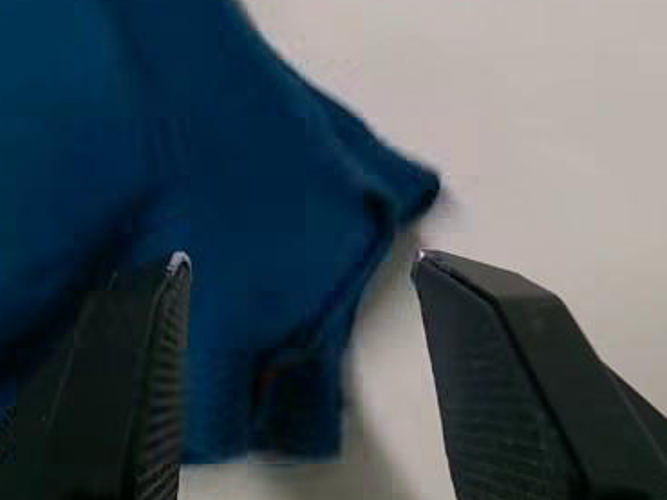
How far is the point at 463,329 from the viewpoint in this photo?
86mm

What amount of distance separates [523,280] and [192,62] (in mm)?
103

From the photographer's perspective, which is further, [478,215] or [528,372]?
[478,215]

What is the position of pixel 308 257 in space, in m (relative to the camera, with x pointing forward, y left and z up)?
(0.135, 0.005, -0.001)

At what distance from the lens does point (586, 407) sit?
0.067m

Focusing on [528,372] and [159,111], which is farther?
[159,111]

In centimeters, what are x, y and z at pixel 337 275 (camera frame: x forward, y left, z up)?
(13.4, 0.0, -0.5)

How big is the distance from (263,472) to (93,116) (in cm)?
8.7

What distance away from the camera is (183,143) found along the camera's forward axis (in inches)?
5.91

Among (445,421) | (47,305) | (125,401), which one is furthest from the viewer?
(47,305)

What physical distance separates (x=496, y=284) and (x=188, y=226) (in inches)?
2.93

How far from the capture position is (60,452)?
2.33 inches

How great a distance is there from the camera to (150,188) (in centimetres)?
14.7

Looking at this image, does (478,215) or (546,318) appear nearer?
(546,318)

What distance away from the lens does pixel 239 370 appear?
12.7cm

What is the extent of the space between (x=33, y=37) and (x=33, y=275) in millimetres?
70

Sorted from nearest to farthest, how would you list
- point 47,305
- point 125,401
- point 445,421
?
point 125,401
point 445,421
point 47,305

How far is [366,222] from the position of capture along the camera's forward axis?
0.138 meters

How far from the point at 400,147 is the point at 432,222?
2.0 centimetres

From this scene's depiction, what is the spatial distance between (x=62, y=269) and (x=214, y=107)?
48mm

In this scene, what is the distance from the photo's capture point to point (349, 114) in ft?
0.520

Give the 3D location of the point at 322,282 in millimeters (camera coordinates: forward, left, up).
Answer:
(133, 2, -6)

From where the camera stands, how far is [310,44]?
0.172 meters
